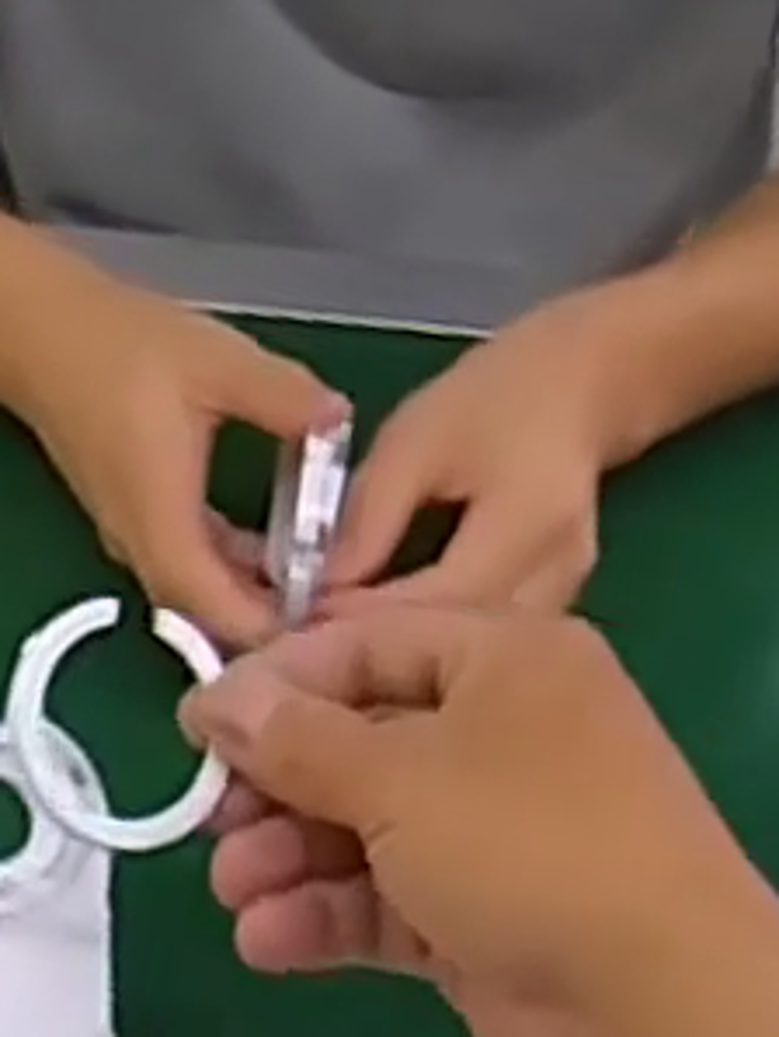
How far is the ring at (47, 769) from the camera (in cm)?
41.1
